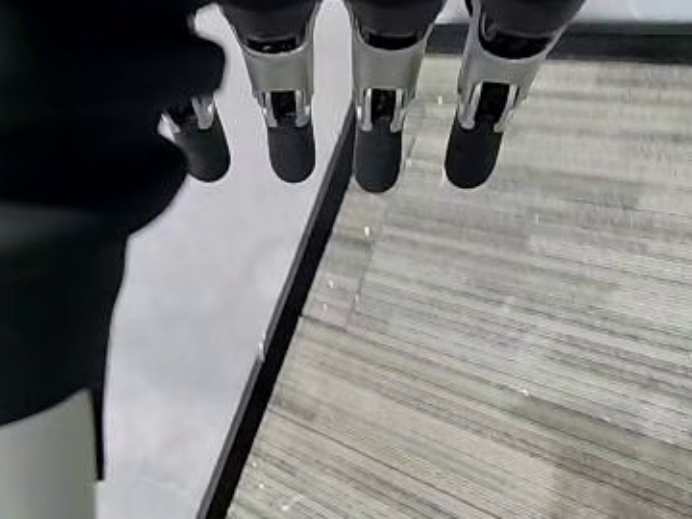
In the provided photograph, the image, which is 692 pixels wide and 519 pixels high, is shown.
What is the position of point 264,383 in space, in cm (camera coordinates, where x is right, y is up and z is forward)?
(-10.7, -16.1, 77.2)

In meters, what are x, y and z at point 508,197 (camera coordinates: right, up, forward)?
(0.192, 0.072, 0.735)

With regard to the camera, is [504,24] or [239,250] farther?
[239,250]

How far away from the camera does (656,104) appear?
68.1 centimetres

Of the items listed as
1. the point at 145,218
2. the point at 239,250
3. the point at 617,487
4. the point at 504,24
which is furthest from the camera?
the point at 239,250

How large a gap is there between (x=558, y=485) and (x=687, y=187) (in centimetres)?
33.2

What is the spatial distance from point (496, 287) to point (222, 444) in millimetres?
382

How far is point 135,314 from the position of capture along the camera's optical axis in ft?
1.967

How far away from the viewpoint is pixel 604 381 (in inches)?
24.42

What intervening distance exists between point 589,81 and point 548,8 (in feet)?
2.276

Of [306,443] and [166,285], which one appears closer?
[166,285]

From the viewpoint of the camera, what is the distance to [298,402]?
2.638ft

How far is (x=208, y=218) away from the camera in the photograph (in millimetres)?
654

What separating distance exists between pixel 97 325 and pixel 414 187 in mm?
759

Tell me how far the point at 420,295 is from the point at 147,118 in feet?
2.321

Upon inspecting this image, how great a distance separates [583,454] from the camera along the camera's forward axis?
0.608 m

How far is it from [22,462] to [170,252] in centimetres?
58.1

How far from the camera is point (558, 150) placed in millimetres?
722

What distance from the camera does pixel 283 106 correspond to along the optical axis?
16.6 cm

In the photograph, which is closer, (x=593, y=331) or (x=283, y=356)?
(x=593, y=331)

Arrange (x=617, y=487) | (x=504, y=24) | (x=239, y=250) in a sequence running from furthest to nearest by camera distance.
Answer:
(x=239, y=250) > (x=617, y=487) > (x=504, y=24)

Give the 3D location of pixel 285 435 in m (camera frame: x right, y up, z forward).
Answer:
(-0.083, -0.239, 0.801)

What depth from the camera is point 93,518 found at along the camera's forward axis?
0.236 ft
